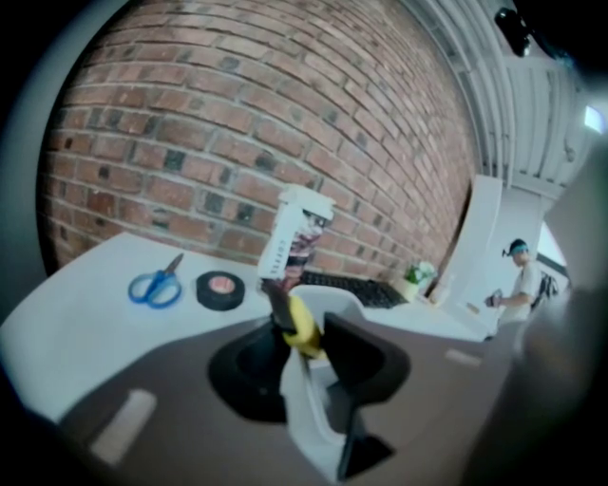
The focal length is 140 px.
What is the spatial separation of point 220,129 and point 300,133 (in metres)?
0.161

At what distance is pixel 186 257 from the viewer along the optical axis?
232 mm

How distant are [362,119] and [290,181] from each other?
270 mm

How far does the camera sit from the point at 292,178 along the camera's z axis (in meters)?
0.293

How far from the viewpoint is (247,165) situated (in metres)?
0.249

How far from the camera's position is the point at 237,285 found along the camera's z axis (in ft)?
0.671

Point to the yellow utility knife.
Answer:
(301, 328)

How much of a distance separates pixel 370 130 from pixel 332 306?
1.448 feet

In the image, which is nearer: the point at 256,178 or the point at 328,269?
the point at 256,178

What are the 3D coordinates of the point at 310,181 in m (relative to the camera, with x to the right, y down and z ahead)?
(0.011, -0.141, 0.310)

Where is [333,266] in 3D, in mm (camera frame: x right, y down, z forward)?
(88, 69, 433)

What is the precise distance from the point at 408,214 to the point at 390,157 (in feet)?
0.819

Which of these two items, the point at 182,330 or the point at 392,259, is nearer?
the point at 182,330

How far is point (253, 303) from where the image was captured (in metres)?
0.209

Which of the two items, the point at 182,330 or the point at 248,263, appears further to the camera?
the point at 248,263

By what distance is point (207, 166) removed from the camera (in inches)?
8.65

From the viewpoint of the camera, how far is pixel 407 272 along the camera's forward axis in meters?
0.486

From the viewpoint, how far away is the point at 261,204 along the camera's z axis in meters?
0.288
